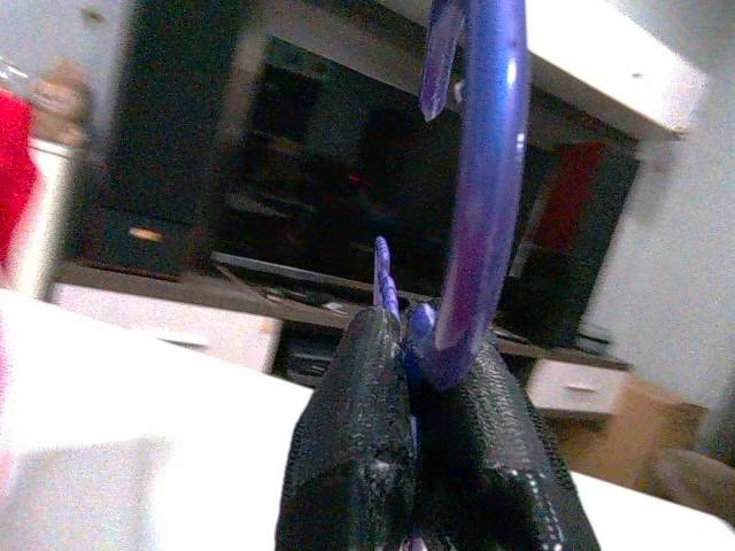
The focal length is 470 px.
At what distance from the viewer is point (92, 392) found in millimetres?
429

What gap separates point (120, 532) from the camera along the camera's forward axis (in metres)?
0.280

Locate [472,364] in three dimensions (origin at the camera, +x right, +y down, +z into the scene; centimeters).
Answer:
(1.6, 1.4, 6.9)

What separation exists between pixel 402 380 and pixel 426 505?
0.017m

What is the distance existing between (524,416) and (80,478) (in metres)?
0.358

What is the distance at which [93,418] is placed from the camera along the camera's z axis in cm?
39.0

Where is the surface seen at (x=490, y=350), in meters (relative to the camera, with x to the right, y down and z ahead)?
(0.020, 0.013, 0.072)

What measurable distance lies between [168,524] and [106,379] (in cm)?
21.7

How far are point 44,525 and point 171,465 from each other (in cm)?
9.2

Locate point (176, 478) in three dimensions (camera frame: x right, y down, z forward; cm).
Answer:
(-14.2, 15.7, 34.3)

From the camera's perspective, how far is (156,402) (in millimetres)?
442

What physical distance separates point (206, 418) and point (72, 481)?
13.6 centimetres

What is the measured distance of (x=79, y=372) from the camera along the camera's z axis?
1.501 feet

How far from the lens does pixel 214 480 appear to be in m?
0.352

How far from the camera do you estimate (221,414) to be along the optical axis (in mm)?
454

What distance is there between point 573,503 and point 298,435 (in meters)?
0.037

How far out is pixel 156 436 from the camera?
0.388m

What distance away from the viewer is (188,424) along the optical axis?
1.378 feet
